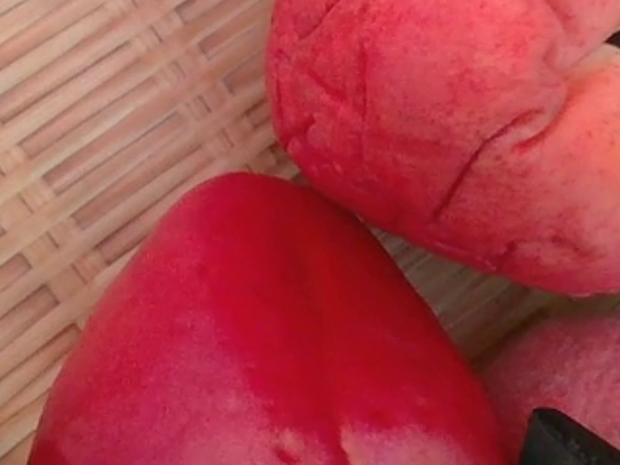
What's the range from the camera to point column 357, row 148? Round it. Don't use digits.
eight centimetres

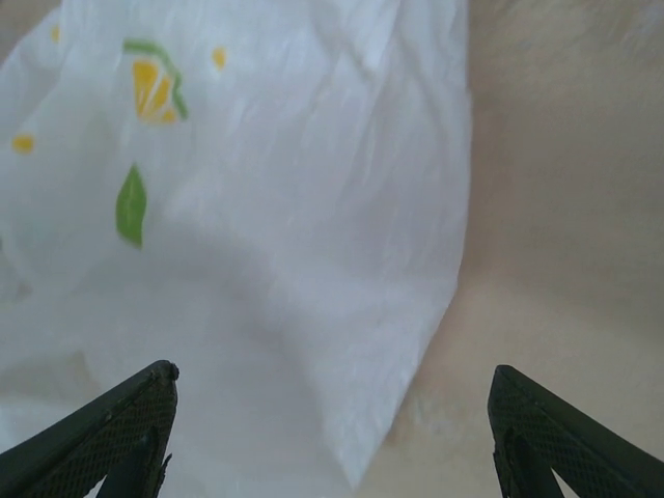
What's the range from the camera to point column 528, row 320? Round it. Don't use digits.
nineteen centimetres

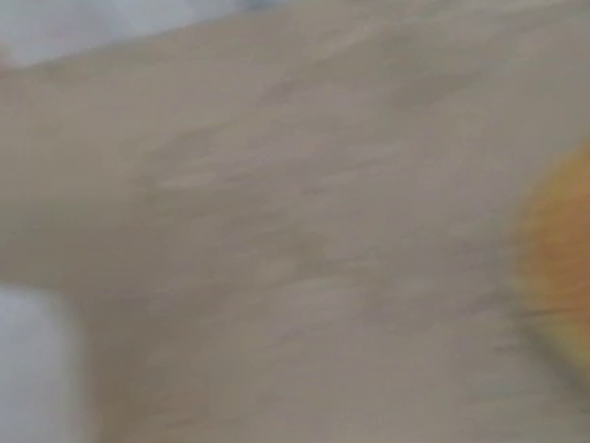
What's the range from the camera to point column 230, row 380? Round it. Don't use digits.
thirty-seven centimetres

